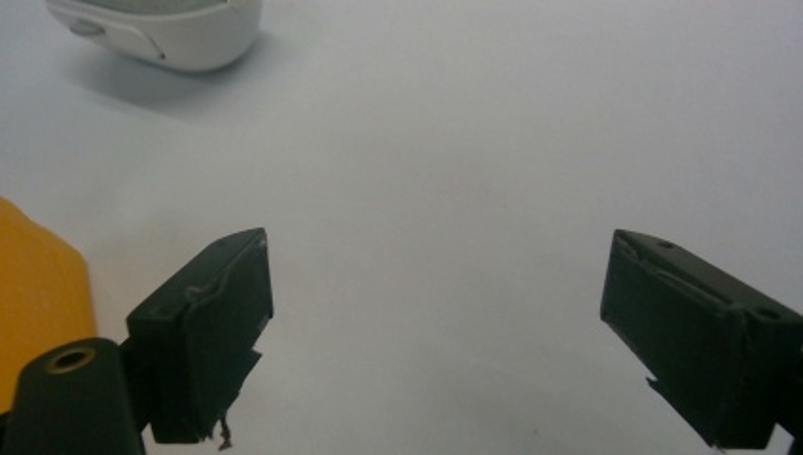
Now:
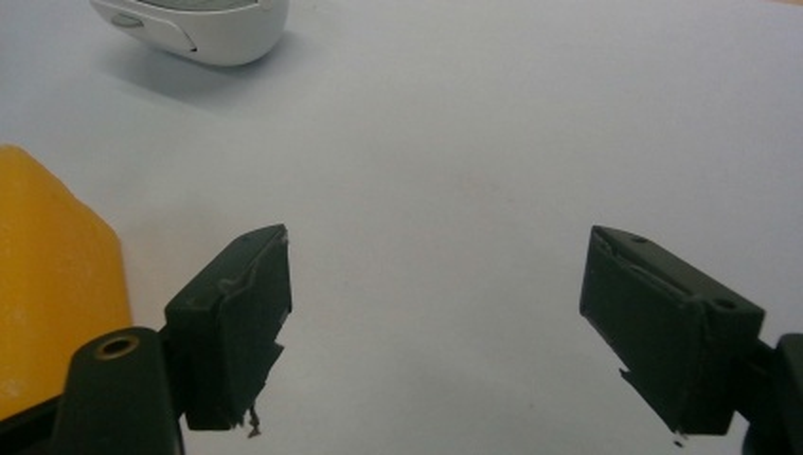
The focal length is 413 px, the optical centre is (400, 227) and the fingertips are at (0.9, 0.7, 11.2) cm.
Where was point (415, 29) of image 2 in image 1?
[399, 25]
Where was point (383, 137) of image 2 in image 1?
[368, 140]
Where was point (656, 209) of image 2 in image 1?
[661, 208]
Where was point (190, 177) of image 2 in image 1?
[162, 191]
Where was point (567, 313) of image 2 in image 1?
[578, 318]
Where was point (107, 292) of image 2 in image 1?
[67, 321]
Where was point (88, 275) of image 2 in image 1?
[43, 305]
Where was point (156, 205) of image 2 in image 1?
[125, 223]
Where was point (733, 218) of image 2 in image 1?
[742, 216]
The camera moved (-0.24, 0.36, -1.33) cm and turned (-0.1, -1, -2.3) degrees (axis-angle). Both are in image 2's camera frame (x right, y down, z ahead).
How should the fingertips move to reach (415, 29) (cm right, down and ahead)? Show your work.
Same point in image 1: (399, 25)
Lens distortion: small
With the camera's turn undone = (399, 25) rotated by (0.1, 1, 2.3) degrees = (414, 24)
Shift in y = 24 - 29 = -5 px, too small to triangulate
Depth ~ 29.5 cm
Right of the camera = (x - centre x) * depth / focal length = (415 - 400) * 29.5 / 413 = 1.1 cm
Down from the camera = (y - centre y) * depth / focal length = (29 - 227) * 29.5 / 413 = -14.1 cm
Offset = (right, down, depth) - fingertips = (1.1, -14.1, 29.5) - (0.9, 0.7, 11.2) = (0.2, -14.8, 18.3) cm
Between the fingers? no
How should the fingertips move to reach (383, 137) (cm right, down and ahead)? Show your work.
Same point in image 1: (368, 140)
Lens distortion: small
With the camera's turn undone = (368, 140) rotated by (0.1, 1, 2.3) degrees = (379, 138)
Shift in x = 379 - 383 = -4 px, too small to triangulate
Depth ~ 23.8 cm
Right of the camera = (x - centre x) * depth / focal length = (383 - 400) * 23.8 / 413 = -1.0 cm
Down from the camera = (y - centre y) * depth / focal length = (137 - 227) * 23.8 / 413 = -5.2 cm
Offset = (right, down, depth) - fingertips = (-1.0, -5.2, 23.8) - (0.9, 0.7, 11.2) = (-1.9, -5.9, 12.6) cm
Between the fingers? no
